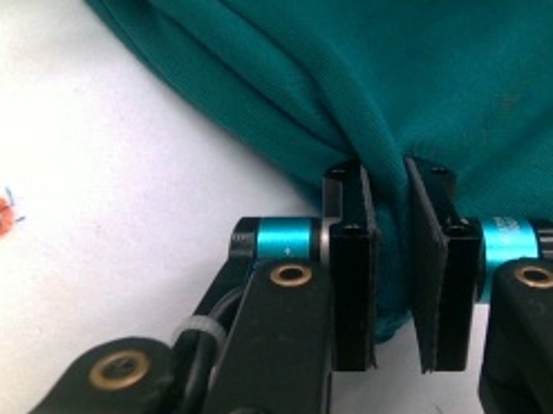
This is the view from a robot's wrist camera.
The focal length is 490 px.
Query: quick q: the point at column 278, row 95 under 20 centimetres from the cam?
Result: yes
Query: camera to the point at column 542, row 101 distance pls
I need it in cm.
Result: 11.6 centimetres
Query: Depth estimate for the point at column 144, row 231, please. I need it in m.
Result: 0.114 metres
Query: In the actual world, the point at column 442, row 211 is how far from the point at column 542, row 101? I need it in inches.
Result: 2.4 inches
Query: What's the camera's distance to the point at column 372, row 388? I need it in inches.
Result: 3.9 inches
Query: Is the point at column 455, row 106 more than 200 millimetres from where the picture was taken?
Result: no
